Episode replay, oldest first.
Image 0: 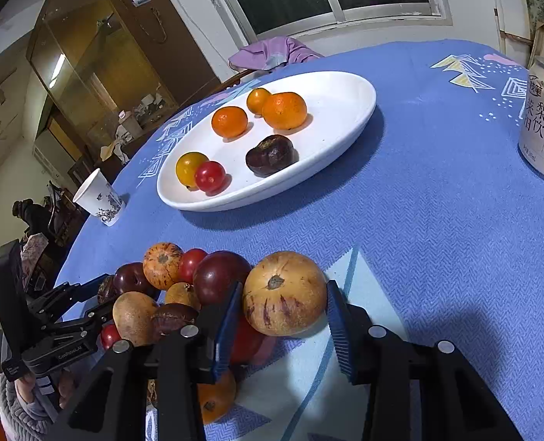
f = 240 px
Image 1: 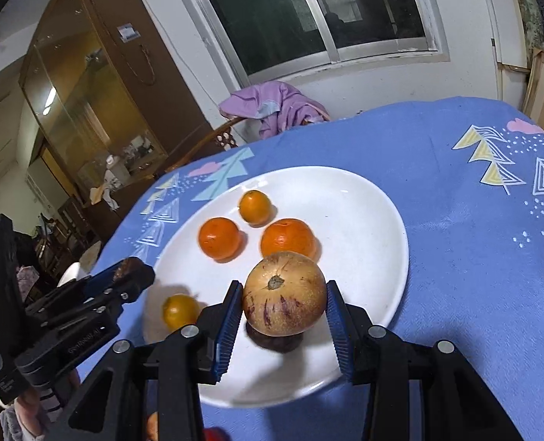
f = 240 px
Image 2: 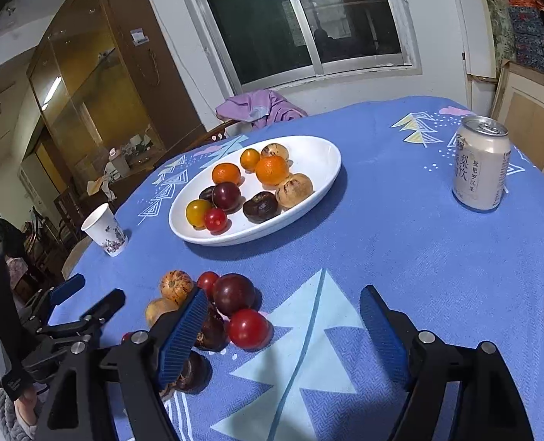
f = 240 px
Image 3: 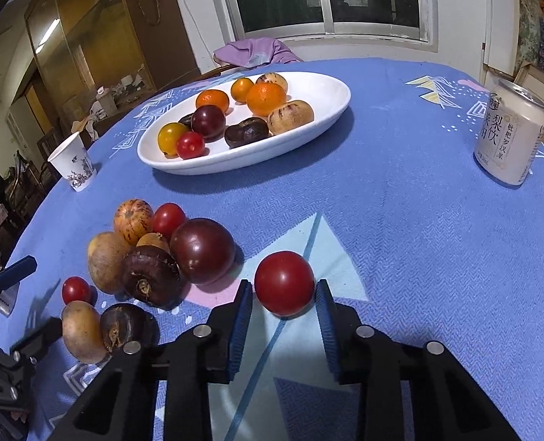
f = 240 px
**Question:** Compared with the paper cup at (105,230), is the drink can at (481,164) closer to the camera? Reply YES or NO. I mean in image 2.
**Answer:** YES

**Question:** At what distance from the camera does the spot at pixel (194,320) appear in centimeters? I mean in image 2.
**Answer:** 9.5

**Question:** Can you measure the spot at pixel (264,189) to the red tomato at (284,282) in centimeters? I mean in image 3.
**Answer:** 10.0

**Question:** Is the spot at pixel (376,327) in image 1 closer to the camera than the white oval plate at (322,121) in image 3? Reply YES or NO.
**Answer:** YES

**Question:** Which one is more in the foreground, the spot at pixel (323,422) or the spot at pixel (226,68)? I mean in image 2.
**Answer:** spot at pixel (323,422)

